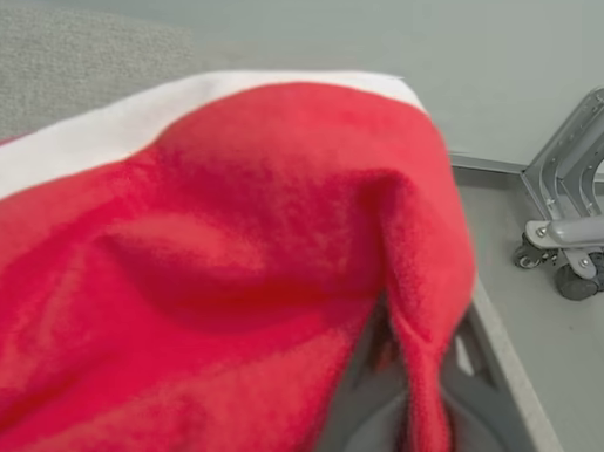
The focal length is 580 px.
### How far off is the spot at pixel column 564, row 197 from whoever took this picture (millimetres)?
Approximately 797 mm.

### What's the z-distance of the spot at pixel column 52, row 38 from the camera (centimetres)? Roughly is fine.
Approximately 25 cm.

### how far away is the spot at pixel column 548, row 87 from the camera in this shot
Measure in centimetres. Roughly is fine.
Approximately 72 cm.

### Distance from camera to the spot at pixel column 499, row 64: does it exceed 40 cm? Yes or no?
Yes.

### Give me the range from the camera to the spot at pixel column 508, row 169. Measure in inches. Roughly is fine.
Approximately 33 in.

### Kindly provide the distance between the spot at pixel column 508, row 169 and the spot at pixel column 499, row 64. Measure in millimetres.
Approximately 198 mm.

